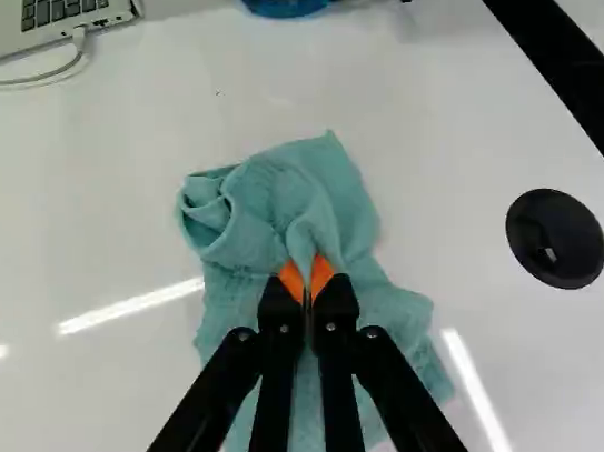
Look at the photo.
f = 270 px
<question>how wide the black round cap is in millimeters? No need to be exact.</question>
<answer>I'd put it at 91 millimetres.</answer>
